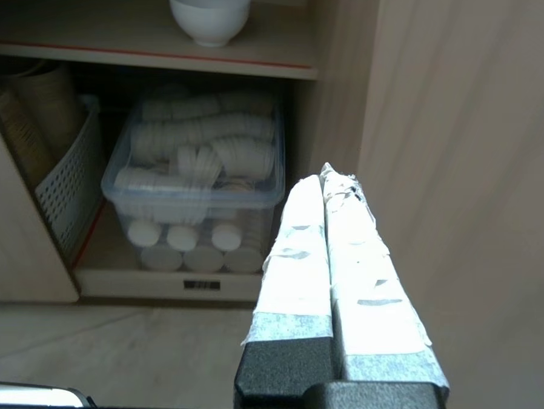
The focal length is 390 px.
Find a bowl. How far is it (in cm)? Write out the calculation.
Position in the image: (199, 19)
Opposite edges: (174, 16), (247, 16)
Span in pixels = 247 − 174 = 73 px
Real span ≈ 10.1 cm
Distance from the camera = focal length × real span ÷ span in pixels = 390 × 10.1 ÷ 73 = 54.0 cm
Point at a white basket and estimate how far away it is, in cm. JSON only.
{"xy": [69, 187], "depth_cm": 73.9}
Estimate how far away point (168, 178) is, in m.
0.667
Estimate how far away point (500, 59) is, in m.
0.174
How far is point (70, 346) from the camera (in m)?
0.738
